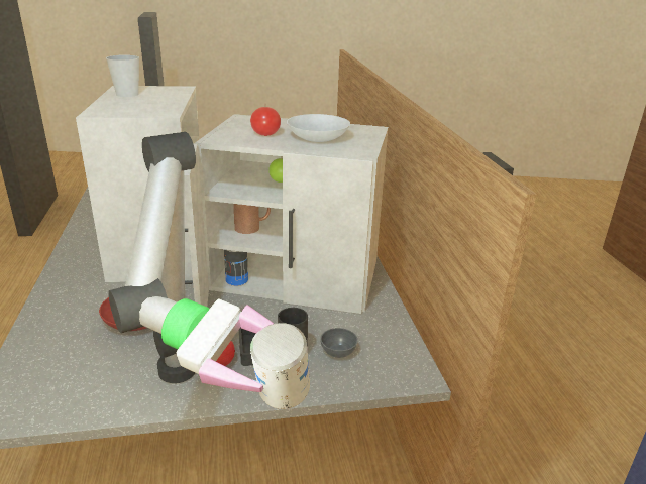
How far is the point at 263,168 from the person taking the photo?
1.657m

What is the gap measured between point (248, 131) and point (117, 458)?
1181 mm

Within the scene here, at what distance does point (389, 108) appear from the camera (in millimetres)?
1862

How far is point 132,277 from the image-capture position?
0.830m

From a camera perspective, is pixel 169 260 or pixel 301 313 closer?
pixel 169 260

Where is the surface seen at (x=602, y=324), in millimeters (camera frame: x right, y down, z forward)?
(1325, 391, 2605)

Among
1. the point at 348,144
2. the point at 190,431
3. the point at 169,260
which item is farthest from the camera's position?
the point at 190,431

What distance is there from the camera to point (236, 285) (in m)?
1.594

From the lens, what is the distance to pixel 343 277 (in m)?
1.476

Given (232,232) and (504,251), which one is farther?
(232,232)

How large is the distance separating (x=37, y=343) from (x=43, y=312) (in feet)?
0.461

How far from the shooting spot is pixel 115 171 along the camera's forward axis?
4.826 feet

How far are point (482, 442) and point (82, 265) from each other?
1480 mm

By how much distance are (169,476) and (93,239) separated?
822mm

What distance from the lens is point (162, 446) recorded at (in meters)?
1.883

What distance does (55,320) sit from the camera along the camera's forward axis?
1.452 metres

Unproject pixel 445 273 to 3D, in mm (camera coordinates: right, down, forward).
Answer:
(324, 84, 1449)
